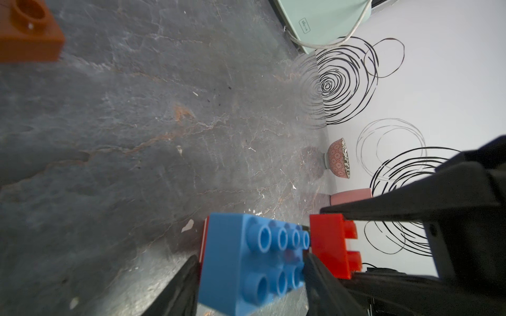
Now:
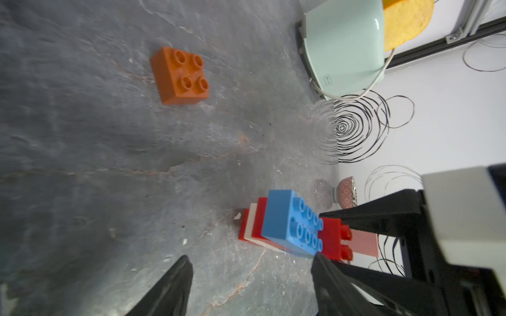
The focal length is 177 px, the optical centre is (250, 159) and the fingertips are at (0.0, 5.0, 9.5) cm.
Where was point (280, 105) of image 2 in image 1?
[243, 61]
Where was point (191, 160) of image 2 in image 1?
[64, 163]
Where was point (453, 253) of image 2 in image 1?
out of view
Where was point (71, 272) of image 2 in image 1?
out of view
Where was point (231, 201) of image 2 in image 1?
[172, 207]
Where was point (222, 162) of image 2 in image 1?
[145, 153]
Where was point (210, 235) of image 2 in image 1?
[135, 270]
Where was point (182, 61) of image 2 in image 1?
out of view
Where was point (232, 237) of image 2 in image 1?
[181, 258]
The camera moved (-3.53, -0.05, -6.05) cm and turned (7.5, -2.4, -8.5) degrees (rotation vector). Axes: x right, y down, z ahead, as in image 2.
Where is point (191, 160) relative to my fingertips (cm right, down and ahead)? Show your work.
Same point in image 1: (64, 163)
Lens distortion: small
Corrected for the turn = (64, 163) rotated by (-7.5, 2.4, 8.5) degrees = (78, 160)
Disparity in x = 78 - 191 = -113 px
Pixels from centre = 78 - 250 = -172 px
Depth = (focal length · move right - pixels from centre · move ahead) / disparity = (177 · (-3.53) - (-172) · (-6.05)) / (-113) = (-624.81 - 1040.6) / (-113) = -1665.41 / (-113) = 14.7 cm
Right of the camera = (x - centre x) · depth / focal length = (191 - 250) · 14.7 / 177 = -4.9 cm
Down from the camera = (y - centre y) · depth / focal length = (160 - 159) · 14.7 / 177 = 0.1 cm
Offset = (right, down, depth) - fingertips = (-4.9, 0.1, 14.7) - (0.0, 5.0, 9.5) = (-4.9, -4.9, 5.2) cm
Between the fingers? no
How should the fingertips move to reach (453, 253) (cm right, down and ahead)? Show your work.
Same point in image 1: out of view, so can't triangulate
Depth by eye ≈ 11.2 cm
Right of the camera ≈ 12.9 cm
Down from the camera ≈ 5.6 cm
Offset = (right, down, depth) - fingertips = (12.9, 5.6, 11.2) - (0.0, 5.0, 9.5) = (12.9, 0.6, 1.7) cm
Between the fingers? no
